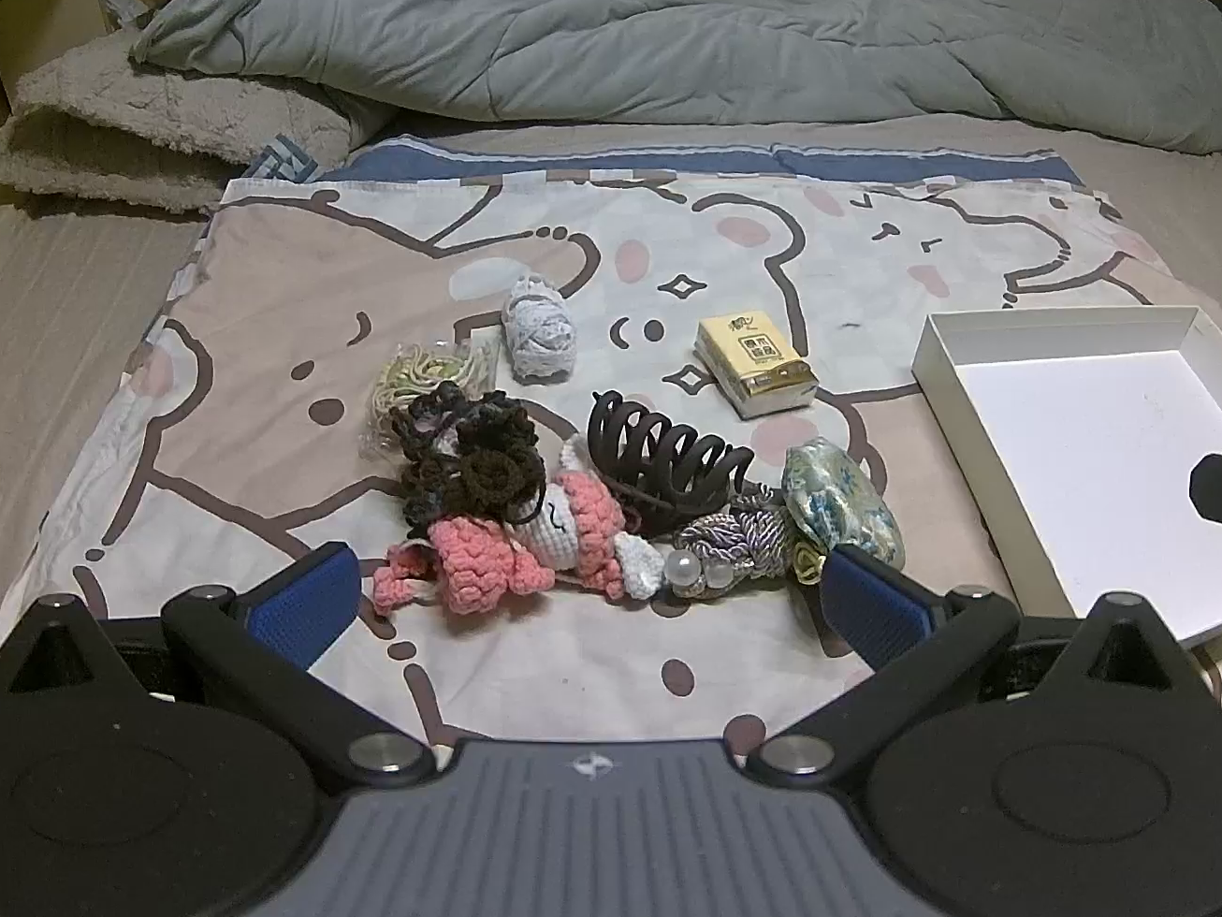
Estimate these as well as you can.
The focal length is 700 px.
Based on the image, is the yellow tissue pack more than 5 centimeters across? Yep
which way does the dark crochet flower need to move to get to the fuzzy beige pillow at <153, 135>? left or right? left
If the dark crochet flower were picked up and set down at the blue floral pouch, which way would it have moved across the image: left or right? right
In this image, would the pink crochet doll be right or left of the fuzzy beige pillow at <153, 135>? right
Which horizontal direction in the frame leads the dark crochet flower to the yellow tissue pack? right
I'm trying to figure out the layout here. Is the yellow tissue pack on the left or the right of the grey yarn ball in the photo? right
